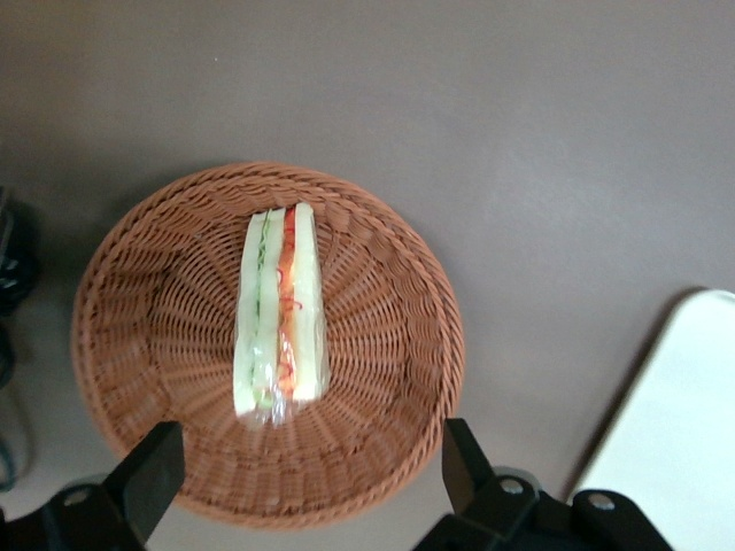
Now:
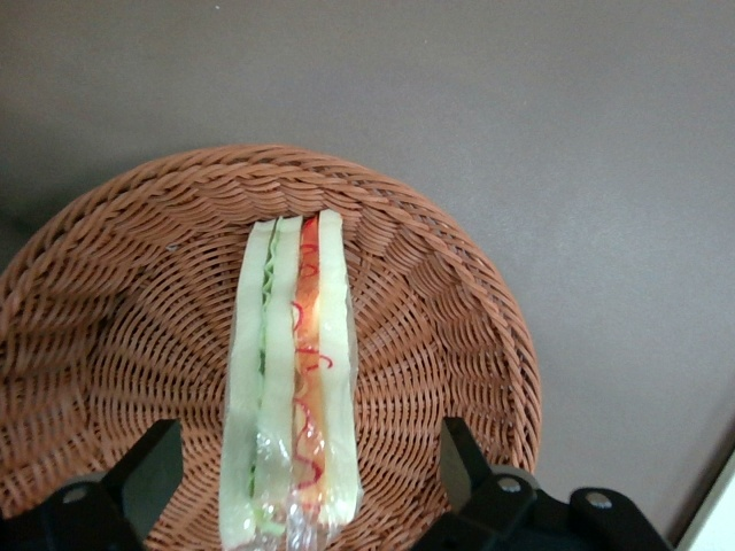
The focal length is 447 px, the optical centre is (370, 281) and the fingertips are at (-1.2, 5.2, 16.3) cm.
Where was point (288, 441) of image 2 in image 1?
[274, 353]
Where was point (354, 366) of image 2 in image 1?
[318, 309]
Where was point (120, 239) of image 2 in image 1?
[162, 232]
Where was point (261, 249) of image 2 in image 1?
[257, 233]
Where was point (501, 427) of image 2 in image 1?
[437, 351]
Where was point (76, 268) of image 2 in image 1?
[135, 254]
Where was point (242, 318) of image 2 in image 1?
[245, 280]
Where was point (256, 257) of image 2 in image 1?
[254, 239]
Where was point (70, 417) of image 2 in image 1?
[139, 357]
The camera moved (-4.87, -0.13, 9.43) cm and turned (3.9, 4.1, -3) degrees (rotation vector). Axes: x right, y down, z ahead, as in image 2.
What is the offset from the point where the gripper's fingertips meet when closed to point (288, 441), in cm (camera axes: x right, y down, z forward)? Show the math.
In image 1: (274, 353)
Lens distortion: small
With the camera's turn undone = (274, 353) rotated by (-3.9, -4.1, 3) degrees = (234, 380)
Shift in y = 380 - 441 = -61 px
Pixels from centre = 380 - 281 = 99 px
Depth = (focal length * move down - pixels from centre * move ahead) / shift = (447 * (-0.13) - 99 * 9.43) / (-61) = (-58.11 - 933.57) / (-61) = -991.68 / (-61) = 16.3 cm
Right of the camera = (x - centre x) * depth / focal length = (288 - 370) * 16.3 / 447 = -3.0 cm
Down from the camera = (y - centre y) * depth / focal length = (441 - 281) * 16.3 / 447 = 5.8 cm
Offset = (right, down, depth) - fingertips = (-3.0, 5.8, 16.3) - (-1.2, 5.2, 16.3) = (-1.8, 0.6, 0.0) cm
Between the fingers? yes
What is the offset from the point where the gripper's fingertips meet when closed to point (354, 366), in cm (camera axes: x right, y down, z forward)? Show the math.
In image 1: (318, 309)
Lens distortion: small
With the camera's turn undone = (318, 309) rotated by (-3.9, -4.1, 3) degrees = (283, 337)
Shift in x = 283 - 354 = -71 px
Pixels from centre = 283 - 370 = -87 px
Depth = (focal length * move right - pixels from centre * move ahead) / shift = (447 * (-4.87) - (-87) * 9.43) / (-71) = (-2176.89 - (-820.41)) / (-71) = -1356.48 / (-71) = 19.1 cm
Right of the camera = (x - centre x) * depth / focal length = (354 - 370) * 19.1 / 447 = -0.7 cm
Down from the camera = (y - centre y) * depth / focal length = (366 - 281) * 19.1 / 447 = 3.6 cm
Offset = (right, down, depth) - fingertips = (-0.7, 3.6, 19.1) - (-1.2, 5.2, 16.3) = (0.5, -1.6, 2.8) cm
Between the fingers? no
